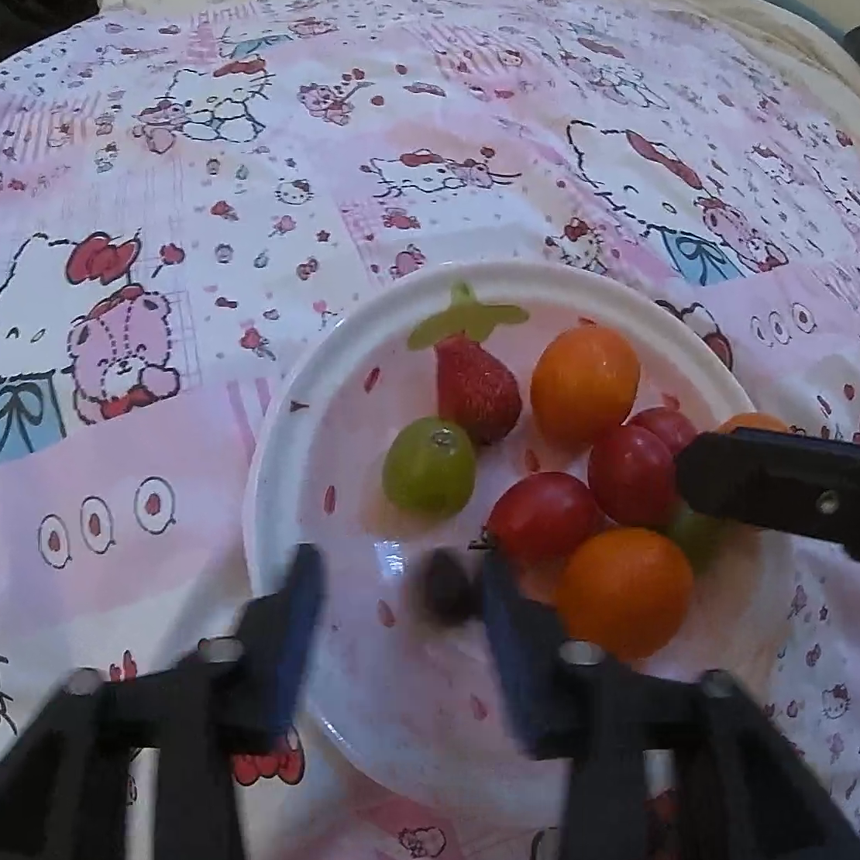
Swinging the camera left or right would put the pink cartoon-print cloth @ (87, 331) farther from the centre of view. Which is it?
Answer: Right.
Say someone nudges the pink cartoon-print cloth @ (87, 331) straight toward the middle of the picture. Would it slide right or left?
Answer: Right.
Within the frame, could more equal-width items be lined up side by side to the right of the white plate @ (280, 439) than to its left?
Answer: Yes.
